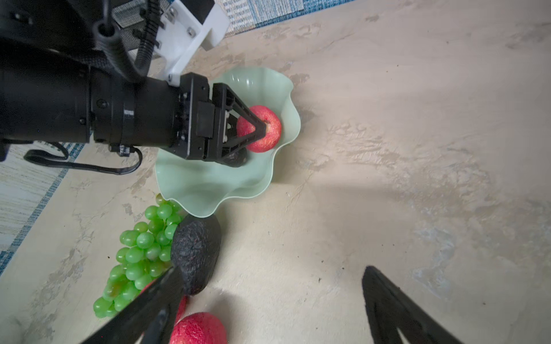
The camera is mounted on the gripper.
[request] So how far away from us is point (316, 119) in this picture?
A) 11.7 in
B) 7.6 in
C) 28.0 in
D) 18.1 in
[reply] A)
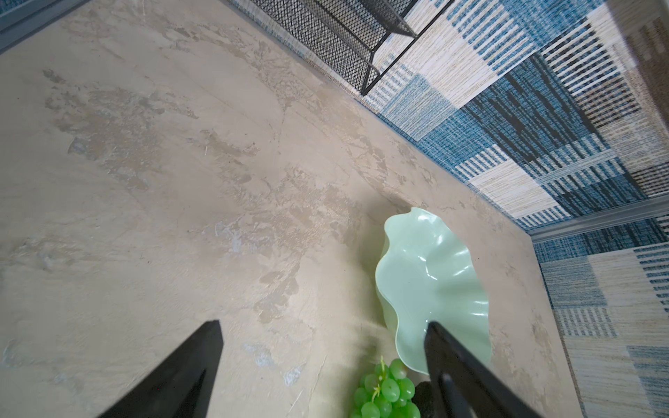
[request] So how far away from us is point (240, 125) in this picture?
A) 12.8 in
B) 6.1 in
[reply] A)
